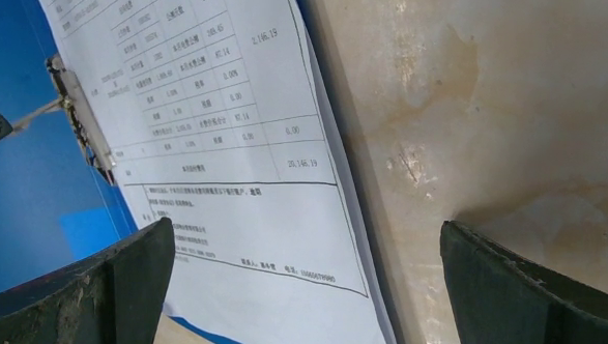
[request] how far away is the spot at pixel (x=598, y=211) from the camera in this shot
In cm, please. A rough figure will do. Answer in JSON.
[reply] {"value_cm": 12}
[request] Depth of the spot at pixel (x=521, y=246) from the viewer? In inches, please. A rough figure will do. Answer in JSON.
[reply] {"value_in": 5}
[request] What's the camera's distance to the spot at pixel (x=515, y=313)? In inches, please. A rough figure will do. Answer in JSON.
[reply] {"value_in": 4}
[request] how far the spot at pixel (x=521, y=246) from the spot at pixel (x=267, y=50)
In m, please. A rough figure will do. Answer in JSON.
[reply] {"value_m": 0.11}
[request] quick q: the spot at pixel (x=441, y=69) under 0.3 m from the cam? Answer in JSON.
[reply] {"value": true}
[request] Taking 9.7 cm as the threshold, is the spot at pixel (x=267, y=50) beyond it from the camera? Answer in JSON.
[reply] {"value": true}
